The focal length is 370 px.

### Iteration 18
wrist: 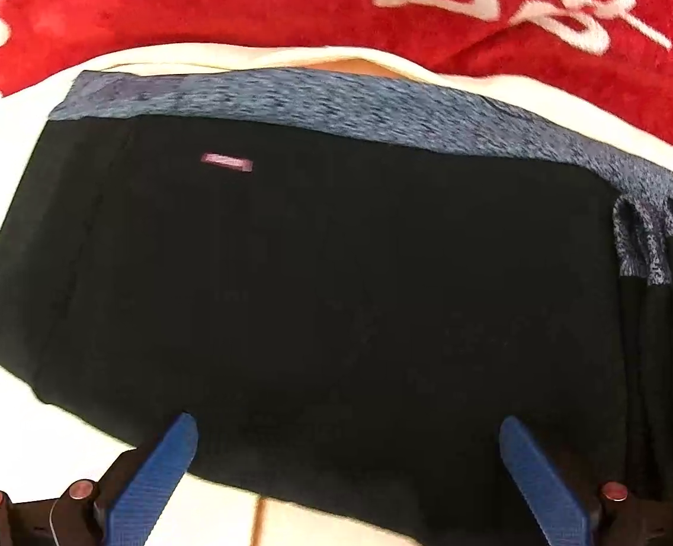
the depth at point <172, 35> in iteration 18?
231 millimetres
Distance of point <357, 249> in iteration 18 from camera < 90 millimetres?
no

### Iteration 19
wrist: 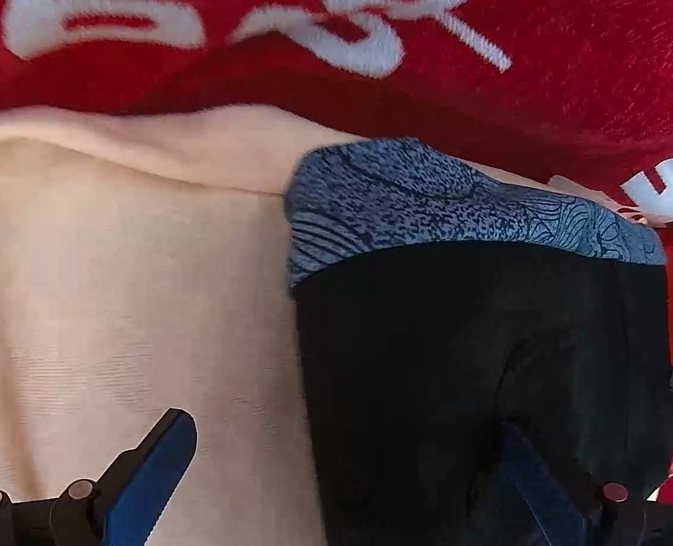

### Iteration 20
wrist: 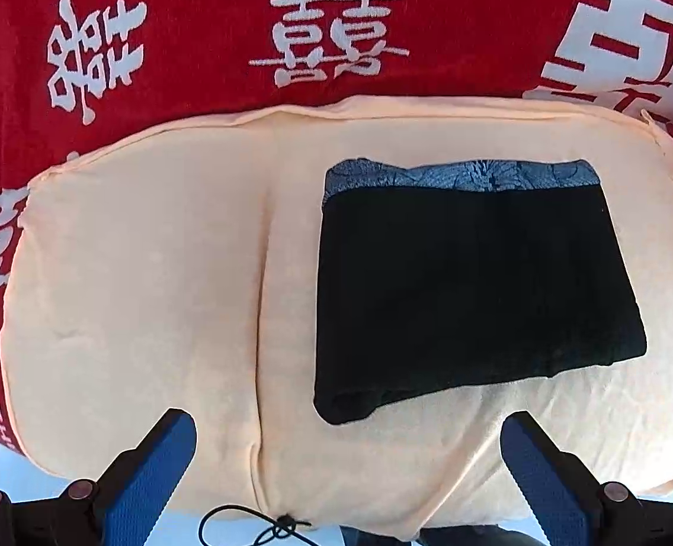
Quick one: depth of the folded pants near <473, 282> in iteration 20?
263 millimetres
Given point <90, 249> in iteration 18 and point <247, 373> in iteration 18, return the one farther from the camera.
point <90, 249> in iteration 18
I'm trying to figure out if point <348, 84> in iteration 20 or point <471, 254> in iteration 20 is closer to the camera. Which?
point <471, 254> in iteration 20
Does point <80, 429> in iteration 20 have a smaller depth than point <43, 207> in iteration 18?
no
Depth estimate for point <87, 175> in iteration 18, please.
181 millimetres
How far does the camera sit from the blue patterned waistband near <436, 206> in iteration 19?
98 millimetres
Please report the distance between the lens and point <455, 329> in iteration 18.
140 millimetres
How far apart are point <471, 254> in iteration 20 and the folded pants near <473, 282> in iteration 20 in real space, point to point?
23 millimetres
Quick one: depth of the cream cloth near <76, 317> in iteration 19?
116 millimetres
